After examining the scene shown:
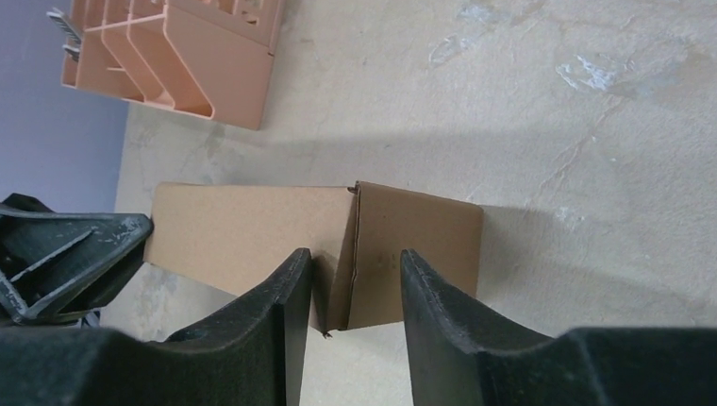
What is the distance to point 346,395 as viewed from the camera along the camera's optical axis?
0.257 m

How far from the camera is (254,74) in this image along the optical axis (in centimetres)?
33.6

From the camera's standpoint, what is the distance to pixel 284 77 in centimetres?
33.3

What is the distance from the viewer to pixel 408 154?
240 millimetres

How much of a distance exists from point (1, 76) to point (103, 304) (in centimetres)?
46.1

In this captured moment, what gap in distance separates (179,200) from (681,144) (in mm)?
241

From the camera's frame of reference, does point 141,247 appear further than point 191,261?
Yes

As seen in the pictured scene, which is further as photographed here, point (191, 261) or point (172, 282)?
point (172, 282)

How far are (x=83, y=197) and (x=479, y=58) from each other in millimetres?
645

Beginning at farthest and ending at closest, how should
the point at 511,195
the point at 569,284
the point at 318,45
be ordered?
the point at 318,45, the point at 511,195, the point at 569,284

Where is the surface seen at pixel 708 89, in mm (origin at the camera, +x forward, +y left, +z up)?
(148, -127, 41)

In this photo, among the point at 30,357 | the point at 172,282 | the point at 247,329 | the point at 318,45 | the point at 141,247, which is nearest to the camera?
the point at 30,357

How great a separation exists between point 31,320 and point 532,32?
12.08 inches

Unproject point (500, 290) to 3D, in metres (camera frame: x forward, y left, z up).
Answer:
(0.194, -0.068, -0.042)

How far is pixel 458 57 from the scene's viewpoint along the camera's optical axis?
0.223 meters

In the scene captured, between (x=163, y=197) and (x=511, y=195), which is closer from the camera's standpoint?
(x=511, y=195)

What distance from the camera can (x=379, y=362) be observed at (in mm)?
241

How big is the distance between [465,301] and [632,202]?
0.362 feet

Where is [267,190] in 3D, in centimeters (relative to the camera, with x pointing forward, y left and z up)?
(17.7, 3.9, 0.5)

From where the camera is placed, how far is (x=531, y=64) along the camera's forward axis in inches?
7.64

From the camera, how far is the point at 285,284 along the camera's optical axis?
106 millimetres

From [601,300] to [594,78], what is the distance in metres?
0.094

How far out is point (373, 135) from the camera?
0.261 m
